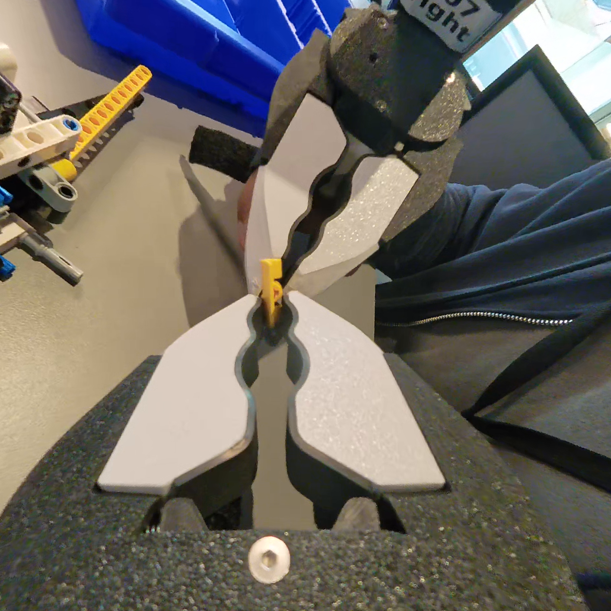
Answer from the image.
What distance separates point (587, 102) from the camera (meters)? I'd say 3.707 meters.
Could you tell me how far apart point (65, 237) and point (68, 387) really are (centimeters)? ~6.6 centimeters
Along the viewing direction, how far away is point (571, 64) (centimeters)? That's 405.0 centimeters.
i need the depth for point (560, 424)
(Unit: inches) It's about 8.3 inches away.
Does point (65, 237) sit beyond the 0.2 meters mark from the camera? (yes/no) no
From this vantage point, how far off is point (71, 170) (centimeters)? Around 12.5 centimeters.
